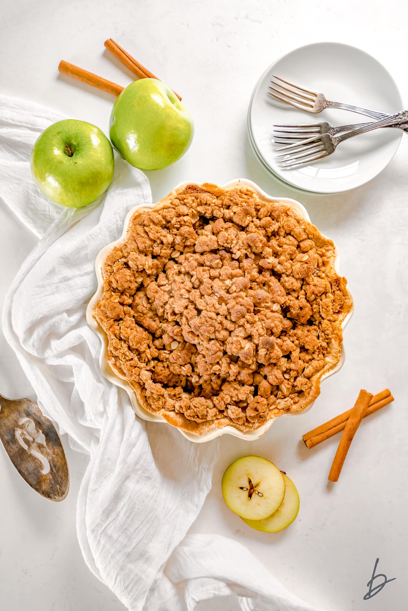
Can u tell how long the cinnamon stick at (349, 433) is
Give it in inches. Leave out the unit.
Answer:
4.1
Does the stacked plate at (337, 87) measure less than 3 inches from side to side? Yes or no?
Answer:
no
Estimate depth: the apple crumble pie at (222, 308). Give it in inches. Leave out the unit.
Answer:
17.6
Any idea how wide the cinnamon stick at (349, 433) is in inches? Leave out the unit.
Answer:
0.5
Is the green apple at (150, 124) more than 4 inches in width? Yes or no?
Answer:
no
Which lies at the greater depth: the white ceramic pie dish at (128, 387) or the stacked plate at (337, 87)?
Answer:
stacked plate
